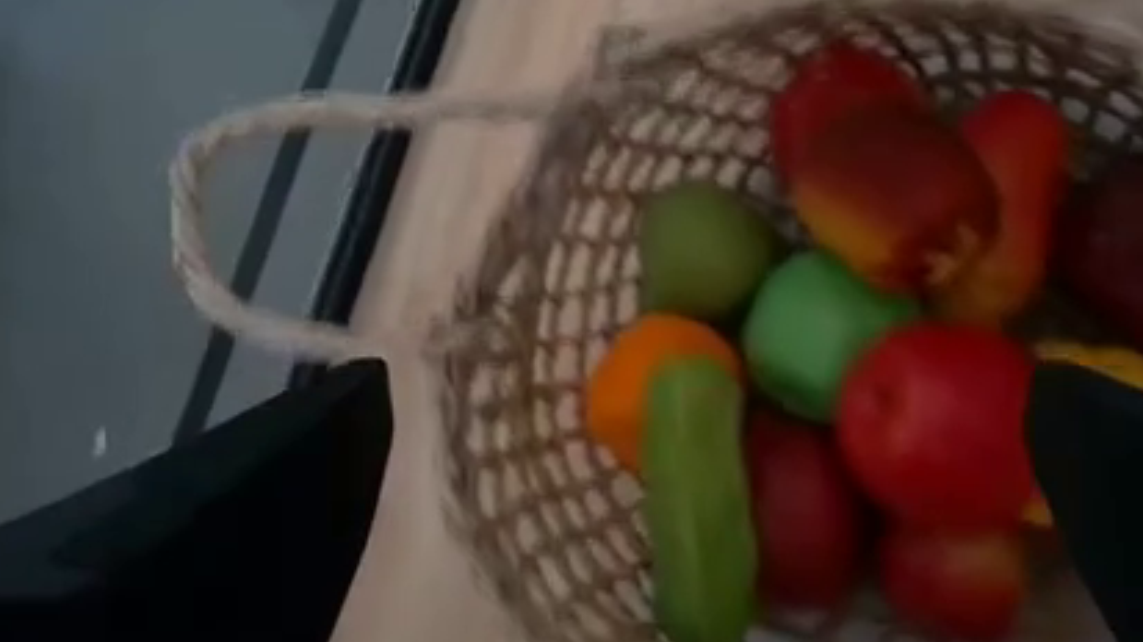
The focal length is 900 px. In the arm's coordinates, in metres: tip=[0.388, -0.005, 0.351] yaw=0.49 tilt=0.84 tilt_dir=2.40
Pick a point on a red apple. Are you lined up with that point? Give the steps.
Red apple: pixel (953, 574)
Where the gripper would land, going straight down: (931, 584)
Offset right in the picture: about 0.009 m
Offset up in the picture: about 0.003 m
Picture right, in the arm's axes = (cos(yaw), sin(yaw)) = (cos(0.49), sin(0.49)) = (0.882, 0.471)
Picture up, in the arm's axes = (-sin(yaw), cos(yaw)) = (-0.471, 0.882)
Move = offset right * picture right + offset up * picture up = 0.009 * (0.882, 0.471) + 0.003 * (-0.471, 0.882) = (0.007, 0.007) m
New position = tip + move = (0.388, -0.005) + (0.007, 0.007) = (0.395, 0.002) m
Distance to move = sqrt(0.007^2 + 0.007^2) = 0.010 m
Lined up (within 0.02 m)? 0.010 < 0.02, so yes
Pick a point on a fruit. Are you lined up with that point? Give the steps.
Fruit: pixel (665, 338)
Where the gripper would land, going straight down: (931, 584)
Offset right in the picture: about -0.101 m
Offset up in the picture: about 0.108 m
Picture right, in the arm's axes = (cos(yaw), sin(yaw)) = (cos(0.49), sin(0.49)) = (0.882, 0.471)
Picture up, in the arm's axes = (-sin(yaw), cos(yaw)) = (-0.471, 0.882)
Move = offset right * picture right + offset up * picture up = -0.101 * (0.882, 0.471) + 0.108 * (-0.471, 0.882) = (-0.140, 0.048) m
New position = tip + move = (0.388, -0.005) + (-0.140, 0.048) = (0.248, 0.043) m
Distance to move = sqrt((-0.140)^2 + 0.048^2) = 0.148 m
Lined up (within 0.02 m)? 0.148 >= 0.02, so no
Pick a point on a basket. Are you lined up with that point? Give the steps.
Basket: pixel (571, 543)
Where the gripper would land, going straight down: (931, 584)
Offset right in the picture: about -0.143 m
Offset up in the picture: about 0.019 m
Picture right, in the arm's axes = (cos(yaw), sin(yaw)) = (cos(0.49), sin(0.49)) = (0.882, 0.471)
Picture up, in the arm's axes = (-sin(yaw), cos(yaw)) = (-0.471, 0.882)
Move = offset right * picture right + offset up * picture up = -0.143 * (0.882, 0.471) + 0.019 * (-0.471, 0.882) = (-0.135, -0.051) m
New position = tip + move = (0.388, -0.005) + (-0.135, -0.051) = (0.253, -0.056) m
Distance to move = sqrt((-0.135)^2 + (-0.051)^2) = 0.144 m
Lined up (within 0.02 m)? 0.144 >= 0.02, so no
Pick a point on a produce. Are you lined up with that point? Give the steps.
Produce: pixel (696, 505)
Where the gripper would land, going straight down: (931, 584)
Offset right in the picture: about -0.084 m
Offset up in the picture: about 0.030 m
Picture right, in the arm's axes = (cos(yaw), sin(yaw)) = (cos(0.49), sin(0.49)) = (0.882, 0.471)
Picture up, in the arm's axes = (-sin(yaw), cos(yaw)) = (-0.471, 0.882)
Move = offset right * picture right + offset up * picture up = -0.084 * (0.882, 0.471) + 0.030 * (-0.471, 0.882) = (-0.088, -0.013) m
New position = tip + move = (0.388, -0.005) + (-0.088, -0.013) = (0.300, -0.018) m
Distance to move = sqrt((-0.088)^2 + (-0.013)^2) = 0.089 m
Lined up (within 0.02 m)? 0.089 >= 0.02, so no
